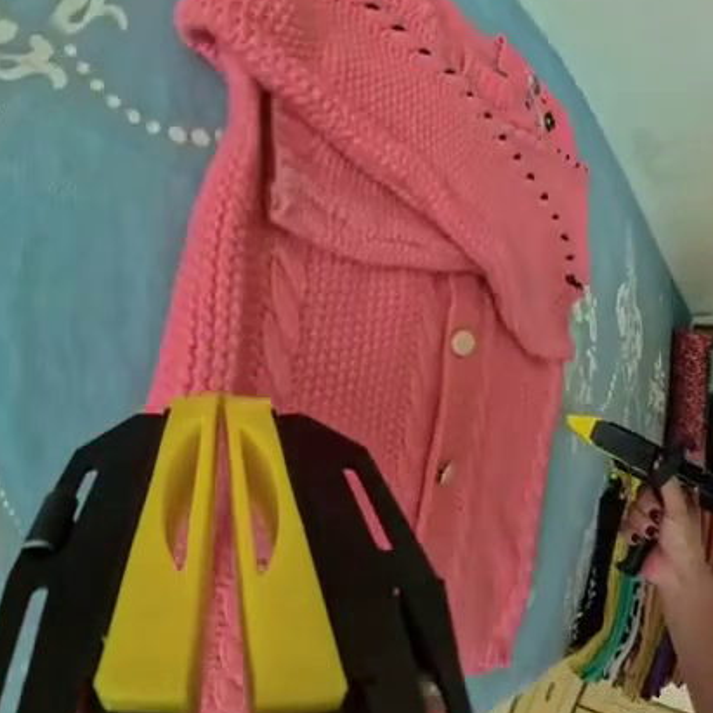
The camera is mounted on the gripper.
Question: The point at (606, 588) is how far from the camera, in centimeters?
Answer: 80.2 centimeters

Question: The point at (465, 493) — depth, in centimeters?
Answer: 42.9 centimeters

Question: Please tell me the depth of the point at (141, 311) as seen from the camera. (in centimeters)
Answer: 22.4 centimeters

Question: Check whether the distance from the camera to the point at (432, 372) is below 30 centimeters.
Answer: No

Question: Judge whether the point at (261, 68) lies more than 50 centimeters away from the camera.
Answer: No

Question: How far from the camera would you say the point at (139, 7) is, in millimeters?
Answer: 225 millimeters

